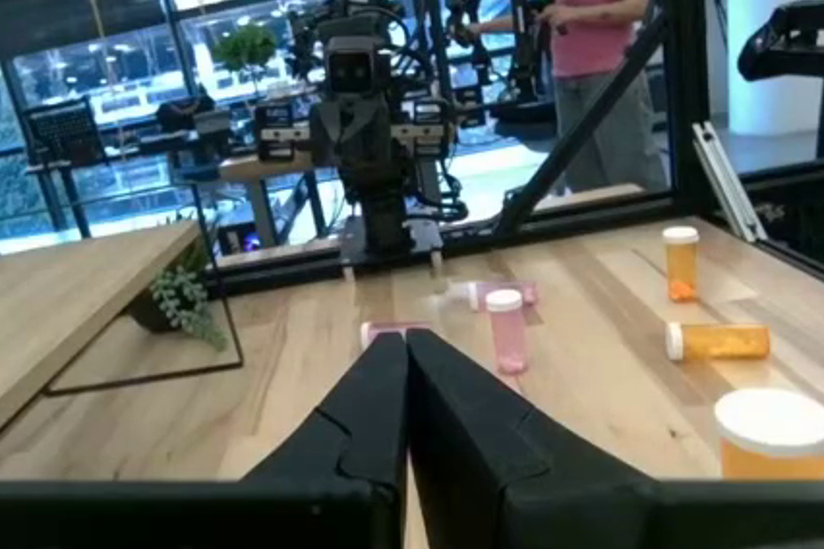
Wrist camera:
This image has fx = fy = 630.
### If the pink bottle @ <505, 302> tows the white cap @ <776, 424> behind it, which way is the pair heading in the image, right or left?
[A] left
[B] right
A

### If this photo were rotated 90 degrees clockwise, would the white cap @ <776, 424> end up above or below the pink bottle @ <505, 302>?
[A] above
[B] below
B

### Which would a lidar pulse from the camera bounce back from later: the white cap @ <776, 424> or the pink bottle @ <505, 302>?
[A] the pink bottle
[B] the white cap
A

